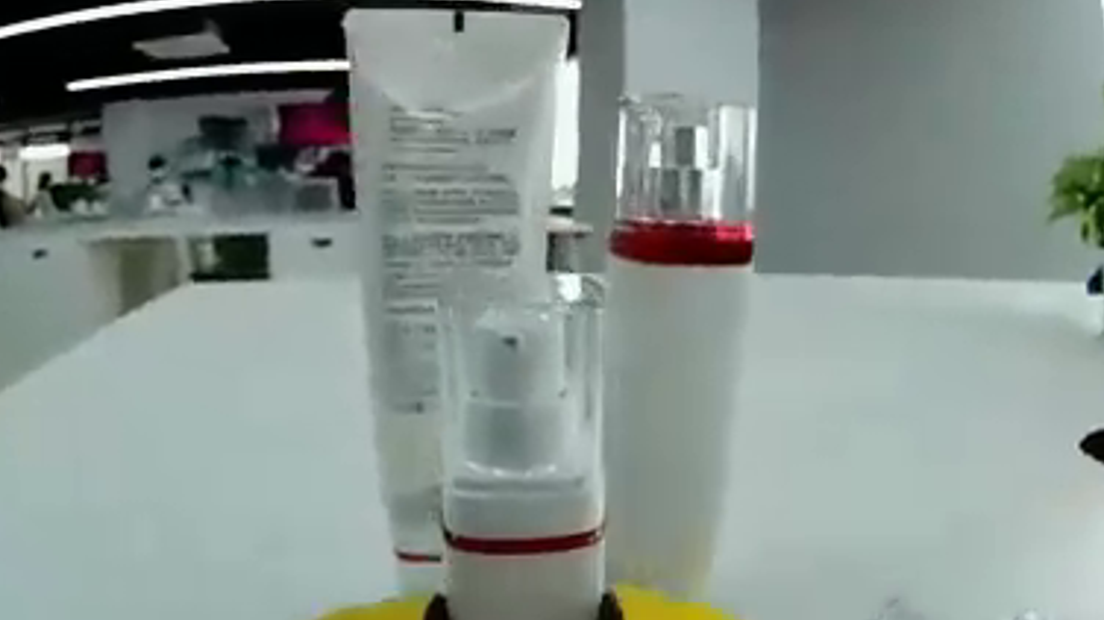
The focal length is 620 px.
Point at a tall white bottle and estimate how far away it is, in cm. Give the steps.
Location: (524, 583)
Endpoints: (444, 545), (600, 542)
Span in the image = sqrt((600 - 444)^2 + (545 - 542)^2) = 156 px
Real span: about 2.5 cm
Distance = focal length * real span / span in the image = 620 * 2.5 / 156 = 9.9 cm
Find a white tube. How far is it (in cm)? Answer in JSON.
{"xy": [453, 89], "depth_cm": 15.4}
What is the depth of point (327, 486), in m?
0.283
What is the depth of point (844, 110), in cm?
293.7
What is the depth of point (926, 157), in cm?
239.4
